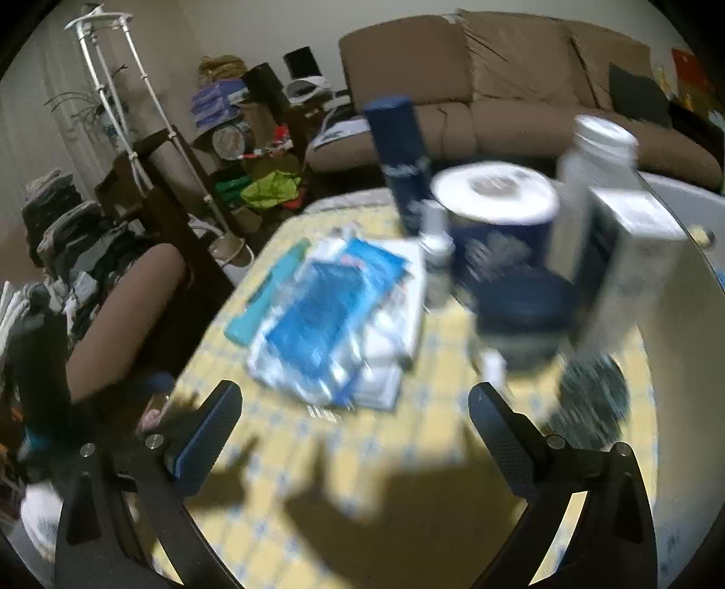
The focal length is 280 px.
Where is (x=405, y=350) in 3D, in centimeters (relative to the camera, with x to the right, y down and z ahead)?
(3.3, 3.4, 18.7)

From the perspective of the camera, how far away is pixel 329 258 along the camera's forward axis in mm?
276

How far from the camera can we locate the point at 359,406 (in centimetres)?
18.6

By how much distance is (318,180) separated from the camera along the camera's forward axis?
101.4cm

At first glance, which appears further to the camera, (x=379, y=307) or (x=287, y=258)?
(x=287, y=258)

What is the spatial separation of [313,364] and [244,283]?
240 millimetres

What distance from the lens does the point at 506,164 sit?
0.666ft

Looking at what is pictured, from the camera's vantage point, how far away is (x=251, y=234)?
55.43 inches

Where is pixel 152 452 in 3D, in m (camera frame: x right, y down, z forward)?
(-0.060, 0.045, 0.056)

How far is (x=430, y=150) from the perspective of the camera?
2.466ft

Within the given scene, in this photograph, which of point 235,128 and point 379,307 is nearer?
point 379,307

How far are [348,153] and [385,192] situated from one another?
516 millimetres

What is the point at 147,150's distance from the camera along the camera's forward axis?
79.1cm

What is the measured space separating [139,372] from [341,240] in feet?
2.18

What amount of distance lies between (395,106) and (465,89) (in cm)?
117.7

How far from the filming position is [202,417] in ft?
0.25

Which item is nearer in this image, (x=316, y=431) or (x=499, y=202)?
(x=499, y=202)
